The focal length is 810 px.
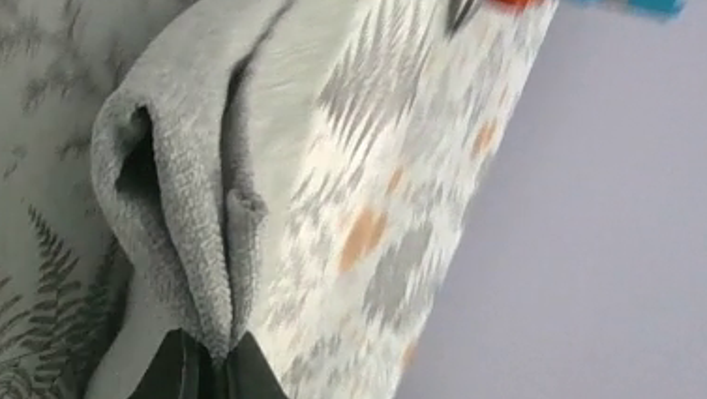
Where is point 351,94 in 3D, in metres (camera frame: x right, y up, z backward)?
(-0.003, 0.052, -0.414)

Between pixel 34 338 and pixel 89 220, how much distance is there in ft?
0.132

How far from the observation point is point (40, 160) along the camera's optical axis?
0.686ft

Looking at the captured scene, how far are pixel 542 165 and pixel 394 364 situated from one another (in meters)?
0.279

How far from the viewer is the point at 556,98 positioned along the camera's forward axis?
91.8 centimetres

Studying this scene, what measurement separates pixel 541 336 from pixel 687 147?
24.5 cm

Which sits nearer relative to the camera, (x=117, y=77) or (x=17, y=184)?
(x=17, y=184)

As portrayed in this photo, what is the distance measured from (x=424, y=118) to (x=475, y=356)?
1.472 ft

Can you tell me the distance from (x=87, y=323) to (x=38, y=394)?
0.028 metres

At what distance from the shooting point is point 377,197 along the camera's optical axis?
1.729ft

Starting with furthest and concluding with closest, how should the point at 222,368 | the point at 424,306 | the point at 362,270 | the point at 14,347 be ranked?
the point at 424,306 → the point at 362,270 → the point at 14,347 → the point at 222,368

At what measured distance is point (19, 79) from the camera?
191mm

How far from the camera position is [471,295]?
36.80 inches

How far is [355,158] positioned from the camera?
45.6 cm

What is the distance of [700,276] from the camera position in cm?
87.4

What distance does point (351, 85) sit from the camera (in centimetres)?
40.8

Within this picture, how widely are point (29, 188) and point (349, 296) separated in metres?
0.365

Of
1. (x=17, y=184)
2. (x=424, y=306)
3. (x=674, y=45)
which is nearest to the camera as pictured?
(x=17, y=184)

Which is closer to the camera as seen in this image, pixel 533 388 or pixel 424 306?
pixel 424 306

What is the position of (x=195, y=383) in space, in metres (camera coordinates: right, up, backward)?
(-0.022, -0.025, -0.108)

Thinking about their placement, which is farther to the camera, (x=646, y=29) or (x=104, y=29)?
(x=646, y=29)

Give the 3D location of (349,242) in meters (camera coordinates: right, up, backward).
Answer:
(-0.004, -0.027, -0.507)

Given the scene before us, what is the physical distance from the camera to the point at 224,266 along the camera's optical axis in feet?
0.480
